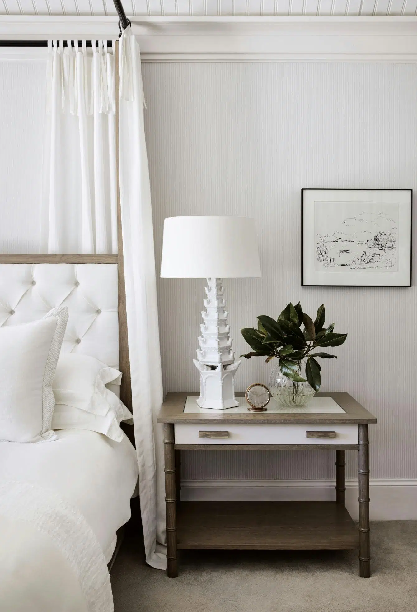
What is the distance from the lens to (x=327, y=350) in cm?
247

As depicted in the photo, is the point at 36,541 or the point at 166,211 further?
the point at 166,211

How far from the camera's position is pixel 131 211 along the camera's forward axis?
2.17 m

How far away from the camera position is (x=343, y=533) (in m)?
2.07

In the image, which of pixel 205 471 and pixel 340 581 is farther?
pixel 205 471

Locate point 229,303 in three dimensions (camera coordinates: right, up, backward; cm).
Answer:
(11, 2, -247)

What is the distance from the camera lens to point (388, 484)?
97.8 inches

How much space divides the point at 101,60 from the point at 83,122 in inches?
12.2

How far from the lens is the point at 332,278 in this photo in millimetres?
2430

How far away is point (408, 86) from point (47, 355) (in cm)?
216

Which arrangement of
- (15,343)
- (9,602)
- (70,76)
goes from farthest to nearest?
1. (70,76)
2. (15,343)
3. (9,602)

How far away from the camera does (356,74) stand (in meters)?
2.40

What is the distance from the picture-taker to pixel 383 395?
2488mm

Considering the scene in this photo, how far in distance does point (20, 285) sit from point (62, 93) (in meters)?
0.94

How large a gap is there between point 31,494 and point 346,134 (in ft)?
7.04

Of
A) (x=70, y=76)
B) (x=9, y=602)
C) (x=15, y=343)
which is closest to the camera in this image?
(x=9, y=602)

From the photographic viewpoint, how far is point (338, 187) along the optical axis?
2436 millimetres

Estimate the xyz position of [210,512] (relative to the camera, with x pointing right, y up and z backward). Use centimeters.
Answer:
(1, -99, -227)

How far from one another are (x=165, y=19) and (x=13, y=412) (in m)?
1.92

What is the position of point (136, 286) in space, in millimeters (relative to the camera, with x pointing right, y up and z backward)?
(-324, 86, -2143)

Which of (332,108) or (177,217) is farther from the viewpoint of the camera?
(332,108)

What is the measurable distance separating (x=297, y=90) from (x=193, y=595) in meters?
2.36

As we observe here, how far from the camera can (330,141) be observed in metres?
2.43
